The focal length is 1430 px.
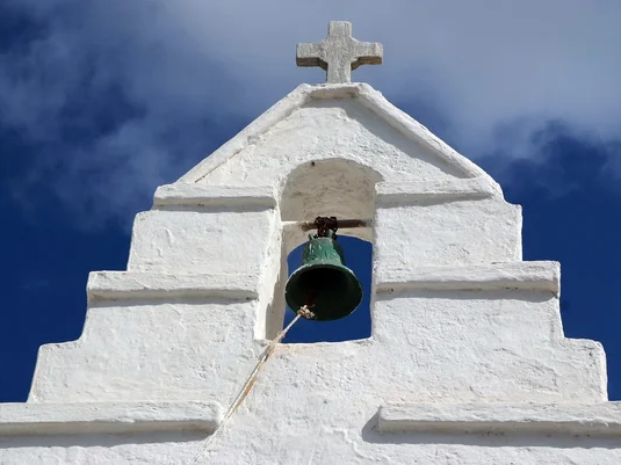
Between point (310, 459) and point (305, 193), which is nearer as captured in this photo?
point (310, 459)

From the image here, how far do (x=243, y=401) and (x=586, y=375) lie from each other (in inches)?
64.7

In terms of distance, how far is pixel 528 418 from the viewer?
652 cm

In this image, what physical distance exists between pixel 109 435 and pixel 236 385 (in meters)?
0.65

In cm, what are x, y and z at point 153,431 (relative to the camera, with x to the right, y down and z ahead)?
(-74, 94, 670)

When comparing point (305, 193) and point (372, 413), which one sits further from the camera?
point (305, 193)

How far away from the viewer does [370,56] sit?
29.0ft

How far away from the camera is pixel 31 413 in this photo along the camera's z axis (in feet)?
22.3

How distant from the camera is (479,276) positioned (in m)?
7.24

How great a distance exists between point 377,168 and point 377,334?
1294mm

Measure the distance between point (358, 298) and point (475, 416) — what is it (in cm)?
154

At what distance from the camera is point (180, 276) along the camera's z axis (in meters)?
7.42

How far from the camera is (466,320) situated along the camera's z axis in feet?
23.3

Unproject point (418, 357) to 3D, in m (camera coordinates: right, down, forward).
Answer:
(0.53, 0.61, 6.96)

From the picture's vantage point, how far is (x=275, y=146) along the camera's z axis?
8266mm

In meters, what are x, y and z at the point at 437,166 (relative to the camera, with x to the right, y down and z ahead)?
(0.71, -0.37, 8.01)

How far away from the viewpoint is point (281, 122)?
8438 millimetres

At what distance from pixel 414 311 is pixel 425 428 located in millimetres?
787

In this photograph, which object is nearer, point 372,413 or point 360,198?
point 372,413

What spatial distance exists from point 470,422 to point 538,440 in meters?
0.31

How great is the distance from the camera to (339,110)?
27.9ft
